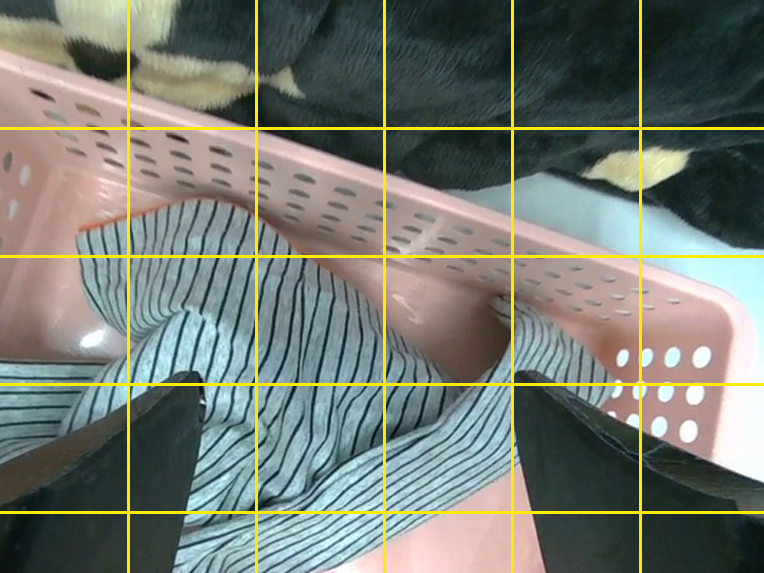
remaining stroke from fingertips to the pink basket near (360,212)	0.094 meters
